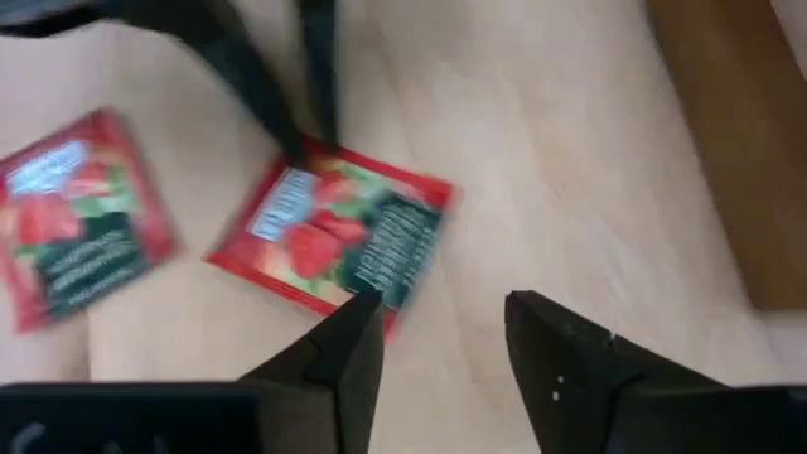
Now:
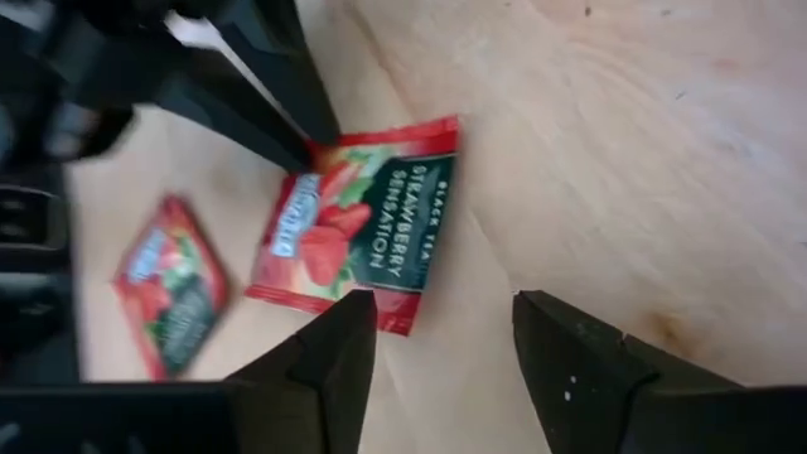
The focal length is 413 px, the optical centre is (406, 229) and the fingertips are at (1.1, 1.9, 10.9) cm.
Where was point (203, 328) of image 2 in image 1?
[123, 275]
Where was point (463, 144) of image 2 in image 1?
[449, 207]
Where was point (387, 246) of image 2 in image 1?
[373, 264]
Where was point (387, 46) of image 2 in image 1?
[407, 92]
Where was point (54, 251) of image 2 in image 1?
out of view
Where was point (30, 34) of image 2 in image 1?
out of view
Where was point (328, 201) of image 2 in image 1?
[322, 204]
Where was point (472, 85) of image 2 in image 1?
[466, 162]
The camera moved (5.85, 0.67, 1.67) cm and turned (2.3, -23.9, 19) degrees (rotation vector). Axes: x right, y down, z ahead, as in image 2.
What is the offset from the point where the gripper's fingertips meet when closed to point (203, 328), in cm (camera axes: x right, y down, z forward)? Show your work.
In image 1: (123, 275)
Lens distortion: small
Without the rotation = (123, 275) rotated by (-2.3, 23.9, -19) degrees = (352, 334)
Parallax in x = 352 - 203 = 149 px
Pixels from centre = 352 - 406 = -54 px
Depth = (focal length × move right - pixels from centre × move ahead) / parallax = (413 × 5.85 - (-54) × 1.67) / 149 = (2416.05 - (-90.18)) / 149 = 2506.23 / 149 = 16.8 cm
Right of the camera = (x - centre x) × depth / focal length = (203 - 406) × 16.8 / 413 = -8.3 cm
Down from the camera = (y - centre y) × depth / focal length = (328 - 229) × 16.8 / 413 = 4.0 cm
Offset = (right, down, depth) - fingertips = (-8.3, 4.0, 16.8) - (1.1, 1.9, 10.9) = (-9.4, 2.1, 5.9) cm
Between the fingers? no
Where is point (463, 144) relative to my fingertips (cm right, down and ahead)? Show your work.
In image 1: (449, 207)
Lens distortion: small
Without the rotation = (449, 207) rotated by (-2.3, 23.9, -19) degrees = (630, 176)
Parallax in x = 630 - 463 = 167 px
Pixels from centre = 630 - 406 = 224 px
Depth = (focal length × move right - pixels from centre × move ahead) / parallax = (413 × 5.85 - 224 × 1.67) / 167 = (2416.05 - 374.08) / 167 = 2041.97 / 167 = 12.2 cm
Right of the camera = (x - centre x) × depth / focal length = (463 - 406) × 12.2 / 413 = 1.7 cm
Down from the camera = (y - centre y) × depth / focal length = (144 - 229) × 12.2 / 413 = -2.5 cm
Offset = (right, down, depth) - fingertips = (1.7, -2.5, 12.2) - (1.1, 1.9, 10.9) = (0.6, -4.4, 1.3) cm
Between the fingers? no
